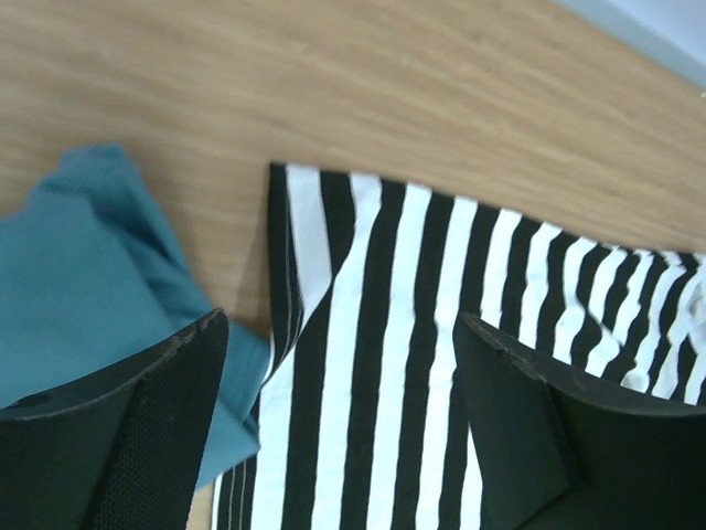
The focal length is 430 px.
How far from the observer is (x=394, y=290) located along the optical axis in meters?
0.28

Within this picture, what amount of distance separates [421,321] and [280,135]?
14.7 cm

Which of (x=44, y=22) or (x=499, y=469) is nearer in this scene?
(x=499, y=469)

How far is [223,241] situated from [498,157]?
197 millimetres

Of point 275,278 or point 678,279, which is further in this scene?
point 678,279

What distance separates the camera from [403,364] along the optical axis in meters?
0.28

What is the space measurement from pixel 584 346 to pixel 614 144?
16.8cm

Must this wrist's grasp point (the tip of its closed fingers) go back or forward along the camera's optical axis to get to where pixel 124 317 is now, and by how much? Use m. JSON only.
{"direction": "forward", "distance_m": 0.038}

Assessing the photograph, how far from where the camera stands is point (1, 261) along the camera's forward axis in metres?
0.17

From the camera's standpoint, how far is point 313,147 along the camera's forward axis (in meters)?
0.25

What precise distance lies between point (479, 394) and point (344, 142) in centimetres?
20.4

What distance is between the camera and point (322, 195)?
0.25m

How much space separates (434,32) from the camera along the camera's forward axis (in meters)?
0.28

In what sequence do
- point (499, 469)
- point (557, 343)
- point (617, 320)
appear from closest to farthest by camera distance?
point (499, 469)
point (557, 343)
point (617, 320)

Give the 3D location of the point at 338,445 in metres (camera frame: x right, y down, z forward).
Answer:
(-0.010, 0.111, 0.268)

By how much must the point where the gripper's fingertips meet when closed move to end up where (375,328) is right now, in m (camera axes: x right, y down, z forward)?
(0.017, 0.020, 0.125)

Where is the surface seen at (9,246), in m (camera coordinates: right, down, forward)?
(-0.137, -0.008, 0.170)

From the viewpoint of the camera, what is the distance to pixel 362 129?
261 millimetres

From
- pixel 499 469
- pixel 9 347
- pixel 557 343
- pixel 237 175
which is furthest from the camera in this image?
pixel 557 343

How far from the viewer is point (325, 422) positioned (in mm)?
264

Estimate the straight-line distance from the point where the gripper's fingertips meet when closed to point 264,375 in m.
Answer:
0.09

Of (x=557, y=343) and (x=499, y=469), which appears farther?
(x=557, y=343)

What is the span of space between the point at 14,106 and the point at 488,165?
10.59 inches

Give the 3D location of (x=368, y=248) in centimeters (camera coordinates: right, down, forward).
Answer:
(0.9, -1.1, 26.8)

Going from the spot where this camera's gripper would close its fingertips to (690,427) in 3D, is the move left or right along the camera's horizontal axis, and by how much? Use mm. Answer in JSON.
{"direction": "right", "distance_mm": 32}

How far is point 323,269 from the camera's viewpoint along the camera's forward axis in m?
0.26

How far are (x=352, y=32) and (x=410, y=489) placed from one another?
0.29 meters
